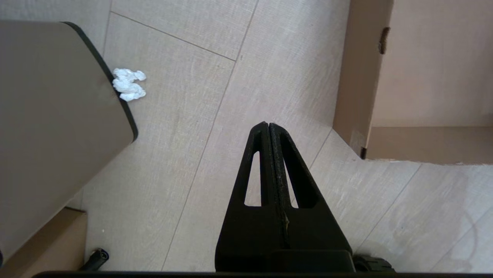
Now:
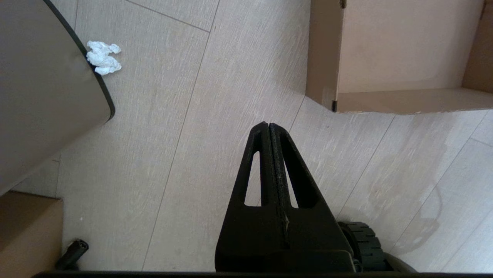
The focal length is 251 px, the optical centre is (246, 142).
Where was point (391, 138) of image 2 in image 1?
[424, 175]
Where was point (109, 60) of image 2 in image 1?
[134, 86]
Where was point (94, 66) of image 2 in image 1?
[119, 92]
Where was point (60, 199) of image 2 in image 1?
[84, 212]
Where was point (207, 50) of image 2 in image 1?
[232, 79]
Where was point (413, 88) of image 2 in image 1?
[454, 125]
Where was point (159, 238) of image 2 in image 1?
[175, 254]
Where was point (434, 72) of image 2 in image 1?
[482, 109]
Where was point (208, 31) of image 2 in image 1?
[234, 60]
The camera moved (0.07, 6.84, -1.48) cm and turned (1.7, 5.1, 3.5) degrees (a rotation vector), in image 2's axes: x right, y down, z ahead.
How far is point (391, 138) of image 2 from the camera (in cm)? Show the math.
Match in image 1: (424, 175)
Lens distortion: small
With the camera's turn undone = (424, 175) rotated by (-1.7, -5.1, -3.5) degrees = (395, 171)
Shift in y = 171 - 138 = 33 px
Pixels from centre = 171 - 142 = 29 px
Depth = (focal length * move down - pixels from centre * move ahead) / shift = (251 * 6.84 - 29 * (-1.48)) / 33 = (1716.84 - (-42.92)) / 33 = 1759.76 / 33 = 53.3 cm
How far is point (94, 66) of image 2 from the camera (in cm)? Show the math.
Match in image 1: (119, 92)
Lens distortion: small
With the camera's turn undone = (119, 92) rotated by (-1.7, -5.1, -3.5) degrees = (88, 106)
Shift in y = 106 - 66 = 40 px
Pixels from centre = 106 - 142 = -36 px
Depth = (focal length * move down - pixels from centre * move ahead) / shift = (251 * 6.84 - (-36) * (-1.48)) / 40 = (1716.84 - 53.28) / 40 = 1663.56 / 40 = 41.6 cm
